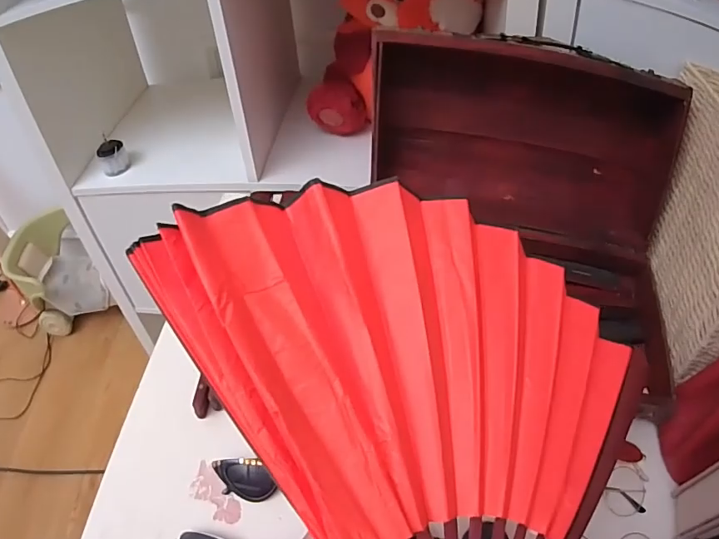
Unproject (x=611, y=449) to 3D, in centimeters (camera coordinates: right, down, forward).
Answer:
(18.7, 12.1, 32.0)

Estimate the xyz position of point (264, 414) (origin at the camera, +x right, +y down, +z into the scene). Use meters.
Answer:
(-0.041, 0.064, 0.216)

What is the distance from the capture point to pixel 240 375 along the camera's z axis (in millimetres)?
219

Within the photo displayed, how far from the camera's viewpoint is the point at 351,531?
0.212 metres

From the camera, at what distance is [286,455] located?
0.213 meters

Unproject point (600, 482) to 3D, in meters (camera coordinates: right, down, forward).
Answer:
(0.171, 0.137, 0.301)

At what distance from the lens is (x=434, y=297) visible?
0.296 metres

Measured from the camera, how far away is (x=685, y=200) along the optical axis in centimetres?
53.6

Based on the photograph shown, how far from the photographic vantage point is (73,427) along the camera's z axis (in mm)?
1218

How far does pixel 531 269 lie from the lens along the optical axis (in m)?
0.367

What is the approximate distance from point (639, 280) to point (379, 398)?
51.0 cm

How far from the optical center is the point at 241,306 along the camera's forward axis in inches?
9.24

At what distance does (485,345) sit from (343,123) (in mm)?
562

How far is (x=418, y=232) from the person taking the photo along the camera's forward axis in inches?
11.86
